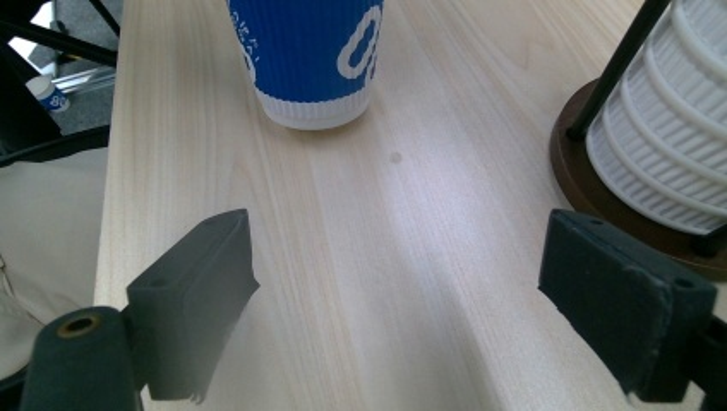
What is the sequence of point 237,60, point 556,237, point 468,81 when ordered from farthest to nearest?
point 237,60
point 468,81
point 556,237

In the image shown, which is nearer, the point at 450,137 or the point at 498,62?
the point at 450,137

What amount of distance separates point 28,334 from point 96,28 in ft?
4.60

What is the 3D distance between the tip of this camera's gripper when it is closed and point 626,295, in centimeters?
6.0

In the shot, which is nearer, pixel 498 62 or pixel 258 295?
pixel 258 295

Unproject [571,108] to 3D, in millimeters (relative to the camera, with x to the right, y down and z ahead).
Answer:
(100, -46, 178)

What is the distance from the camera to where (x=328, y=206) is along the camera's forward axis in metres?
0.17

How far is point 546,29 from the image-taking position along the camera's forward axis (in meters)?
0.22

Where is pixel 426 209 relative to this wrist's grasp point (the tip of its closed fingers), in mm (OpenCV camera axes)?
(20, -4, 58)

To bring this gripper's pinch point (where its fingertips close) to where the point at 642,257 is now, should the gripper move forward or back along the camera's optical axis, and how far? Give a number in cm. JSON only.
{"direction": "back", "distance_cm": 4.1}

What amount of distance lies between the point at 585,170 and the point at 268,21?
14.4 cm

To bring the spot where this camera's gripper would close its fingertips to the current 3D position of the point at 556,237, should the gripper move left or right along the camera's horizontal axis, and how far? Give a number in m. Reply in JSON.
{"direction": "right", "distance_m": 0.038}

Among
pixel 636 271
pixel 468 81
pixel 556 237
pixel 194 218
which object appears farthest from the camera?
pixel 468 81

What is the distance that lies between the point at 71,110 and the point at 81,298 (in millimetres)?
1072

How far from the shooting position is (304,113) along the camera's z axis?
175 mm

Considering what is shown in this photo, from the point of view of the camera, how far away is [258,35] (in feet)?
0.48

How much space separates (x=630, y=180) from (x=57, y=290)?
1.196ft

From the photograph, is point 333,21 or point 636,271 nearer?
point 636,271

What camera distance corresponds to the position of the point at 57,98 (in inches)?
41.15

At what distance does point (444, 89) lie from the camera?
0.20 meters

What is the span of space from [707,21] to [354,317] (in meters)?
0.15

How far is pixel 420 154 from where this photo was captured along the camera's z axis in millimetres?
186

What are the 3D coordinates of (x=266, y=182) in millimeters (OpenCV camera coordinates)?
(-47, -11, 185)

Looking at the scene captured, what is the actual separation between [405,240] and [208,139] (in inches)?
4.71

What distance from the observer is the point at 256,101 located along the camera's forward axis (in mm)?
211

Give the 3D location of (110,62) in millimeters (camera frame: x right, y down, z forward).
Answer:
(-748, -423, 1097)

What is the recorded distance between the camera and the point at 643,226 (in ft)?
0.48
